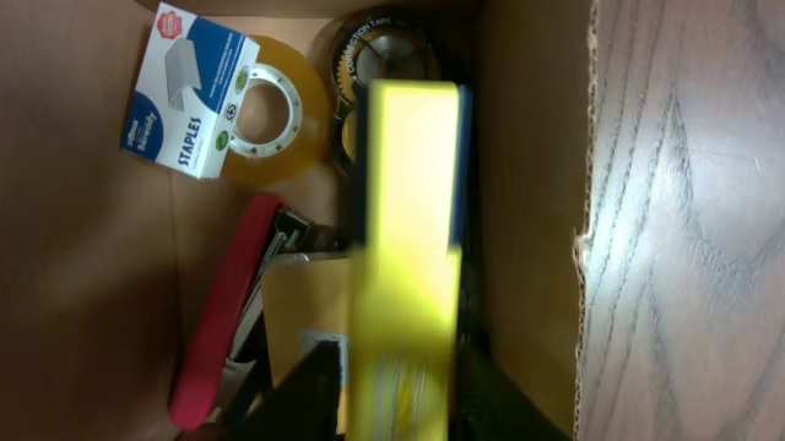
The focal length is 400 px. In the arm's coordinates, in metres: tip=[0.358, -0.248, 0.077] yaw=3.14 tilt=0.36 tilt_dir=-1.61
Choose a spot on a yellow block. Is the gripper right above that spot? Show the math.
Yellow block: at (405, 245)
Going straight down, the gripper lands at: (391, 361)
Gap right in the picture ≈ 0.003 m
Gap up in the picture ≈ 0.030 m
Picture right, in the arm's axes = (cos(yaw), sin(yaw)) = (cos(3.14), sin(3.14)) = (-1.000, 0.002)
Picture up, in the arm's axes = (-sin(yaw), cos(yaw)) = (-0.002, -1.000)
Move = gap right × picture right + gap up × picture up = 0.003 × (-1.000, 0.002) + 0.030 × (-0.002, -1.000) = (-0.003, -0.030) m
Target = tip + move = (0.358, -0.248) + (-0.003, -0.030) = (0.355, -0.278) m
Distance to move = √((-0.003)² + (-0.030)²) = 0.030 m
Lined up (within 0.02 m)? 0.030 ≥ 0.02, so no
